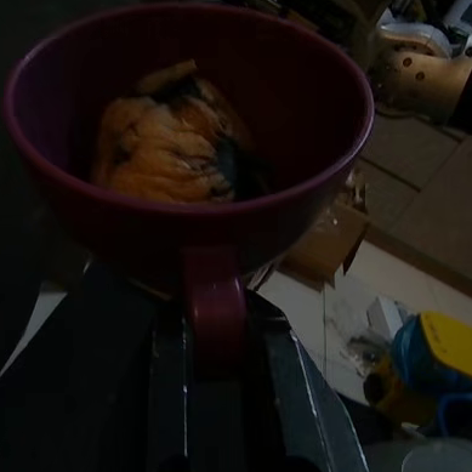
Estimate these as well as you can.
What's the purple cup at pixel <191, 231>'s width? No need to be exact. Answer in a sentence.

To grasp the purple cup at pixel <191, 231>, the gripper must open about 8cm.

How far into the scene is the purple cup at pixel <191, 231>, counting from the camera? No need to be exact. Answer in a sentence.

The depth of the purple cup at pixel <191, 231> is 10cm.

